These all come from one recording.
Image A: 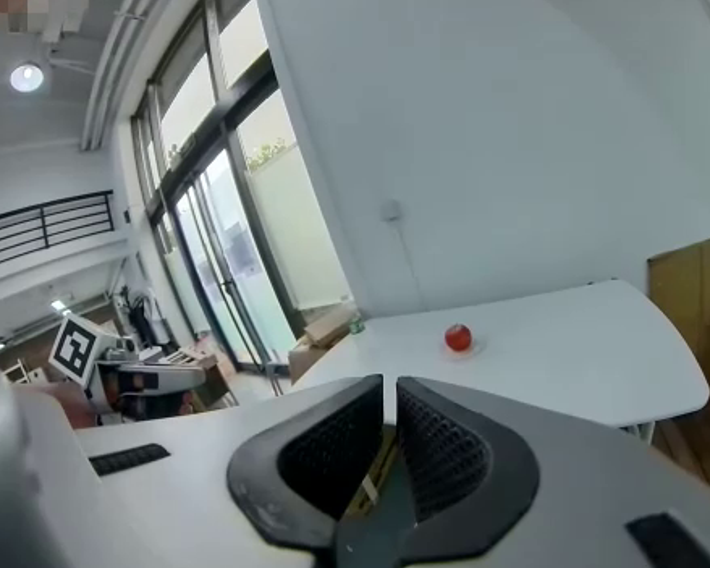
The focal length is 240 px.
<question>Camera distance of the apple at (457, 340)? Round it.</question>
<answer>0.7 m</answer>
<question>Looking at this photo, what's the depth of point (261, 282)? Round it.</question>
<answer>2.1 m</answer>
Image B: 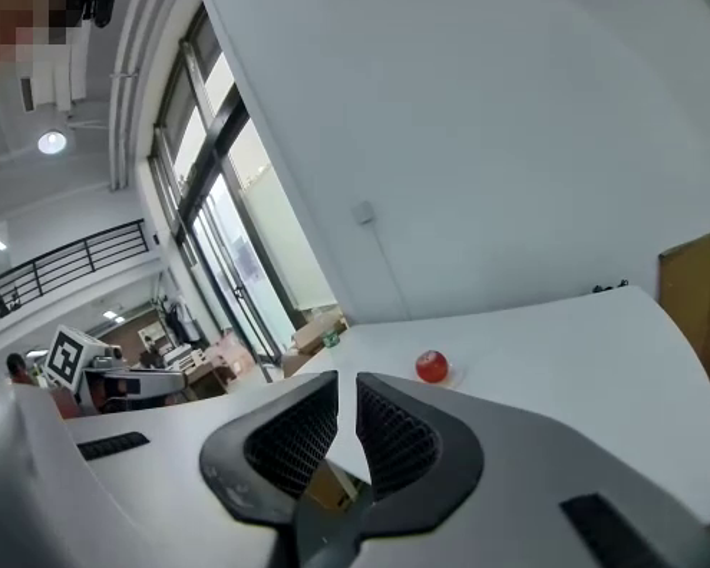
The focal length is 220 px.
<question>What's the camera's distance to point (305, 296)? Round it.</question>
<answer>1.8 m</answer>
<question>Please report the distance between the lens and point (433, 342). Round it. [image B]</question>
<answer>0.7 m</answer>
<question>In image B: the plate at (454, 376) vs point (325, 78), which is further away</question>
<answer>Point (325, 78)</answer>
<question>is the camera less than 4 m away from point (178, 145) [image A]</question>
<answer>Yep</answer>
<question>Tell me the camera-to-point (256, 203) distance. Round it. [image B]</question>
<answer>1.6 m</answer>
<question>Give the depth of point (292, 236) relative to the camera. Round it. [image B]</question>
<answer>1.6 m</answer>
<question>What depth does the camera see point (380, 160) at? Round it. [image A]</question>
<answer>1.0 m</answer>
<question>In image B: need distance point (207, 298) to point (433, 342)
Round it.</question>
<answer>3.6 m</answer>
